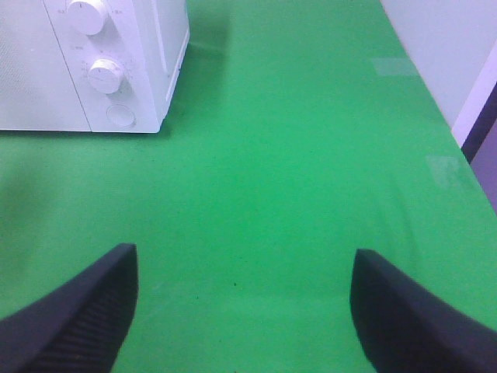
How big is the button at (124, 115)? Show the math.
Actual size ≈ 3.4 cm
Edge pixels: (107, 115), (134, 115)
Apparent size = 134 - 107 = 27 px
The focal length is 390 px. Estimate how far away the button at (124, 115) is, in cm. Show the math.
Distance = focal length * actual size / apparent size = 390 * 3.4 / 27 = 49.1 cm
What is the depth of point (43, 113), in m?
0.51
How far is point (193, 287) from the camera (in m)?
0.38
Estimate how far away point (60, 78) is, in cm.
46.6
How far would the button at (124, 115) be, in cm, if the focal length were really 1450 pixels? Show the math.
Distance = focal length * actual size / apparent size = 1450 * 3.4 / 27 = 182.6 cm
